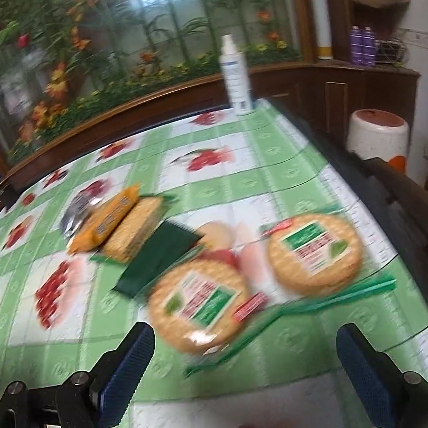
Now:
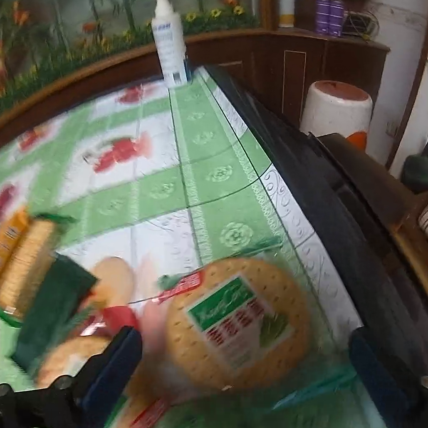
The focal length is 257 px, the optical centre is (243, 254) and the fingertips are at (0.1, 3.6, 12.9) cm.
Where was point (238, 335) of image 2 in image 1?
[316, 252]
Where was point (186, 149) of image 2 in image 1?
[262, 158]
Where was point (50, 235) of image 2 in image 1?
[157, 206]
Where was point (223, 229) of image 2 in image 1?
[296, 205]
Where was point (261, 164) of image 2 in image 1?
[320, 165]
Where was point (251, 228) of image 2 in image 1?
[316, 203]
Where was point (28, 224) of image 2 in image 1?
[137, 198]
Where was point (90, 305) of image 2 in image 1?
[197, 249]
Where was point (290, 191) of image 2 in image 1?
[341, 178]
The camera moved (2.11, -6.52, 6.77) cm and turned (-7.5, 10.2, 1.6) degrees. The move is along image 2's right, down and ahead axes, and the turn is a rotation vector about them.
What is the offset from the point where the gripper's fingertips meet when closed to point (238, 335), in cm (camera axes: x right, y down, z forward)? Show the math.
Same point in image 1: (316, 252)
Lens distortion: small
Without the rotation = (316, 252) rotated by (7.5, -10.2, -1.6) degrees = (268, 217)
Shift in y = 217 - 335 = -118 px
Pixels from centre = 217 - 254 = -37 px
Depth = (focal length * move down - pixels from centre * move ahead) / shift = (257 * (-6.52) - (-37) * 6.77) / (-118) = (-1675.64 - (-250.49)) / (-118) = -1425.15 / (-118) = 12.1 cm
Right of the camera ≈ -0.2 cm
Down from the camera ≈ 4.0 cm
From the fingertips = (right, down, depth) - fingertips = (-0.2, 4.0, 12.1) - (0.1, 3.6, 12.9) = (-0.3, 0.4, -0.8) cm
Between the fingers? yes
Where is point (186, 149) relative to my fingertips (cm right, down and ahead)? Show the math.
Same point in image 1: (262, 158)
Lens distortion: noticeable, but triangulation still works here
Without the rotation = (262, 158) rotated by (7.5, -10.2, -1.6) degrees = (212, 117)
Shift in y = 117 - 149 = -32 px
Pixels from centre = 117 - 254 = -137 px
Depth = (focal length * move down - pixels from centre * move ahead) / shift = (257 * (-6.52) - (-137) * 6.77) / (-32) = (-1675.64 - (-927.49)) / (-32) = -748.15 / (-32) = 23.4 cm
Right of the camera ≈ -5.7 cm
Down from the camera ≈ -10.4 cm
From the fingertips = (right, down, depth) - fingertips = (-5.7, -10.4, 23.4) - (0.1, 3.6, 12.9) = (-5.8, -14.0, 10.5) cm
Between the fingers? no
